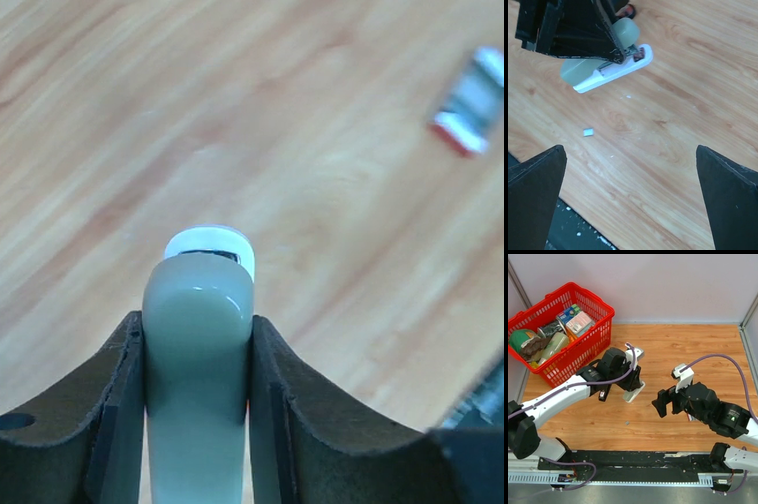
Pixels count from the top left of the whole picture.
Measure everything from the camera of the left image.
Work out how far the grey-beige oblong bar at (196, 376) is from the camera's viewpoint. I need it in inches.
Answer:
4.9
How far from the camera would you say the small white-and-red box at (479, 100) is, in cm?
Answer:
37.0
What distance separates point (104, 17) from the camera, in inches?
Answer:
11.5
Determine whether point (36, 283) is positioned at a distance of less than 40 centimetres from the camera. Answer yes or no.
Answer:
yes
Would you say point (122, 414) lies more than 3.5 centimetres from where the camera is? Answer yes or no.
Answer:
yes
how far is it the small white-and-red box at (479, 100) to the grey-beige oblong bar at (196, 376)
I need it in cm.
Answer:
33.1
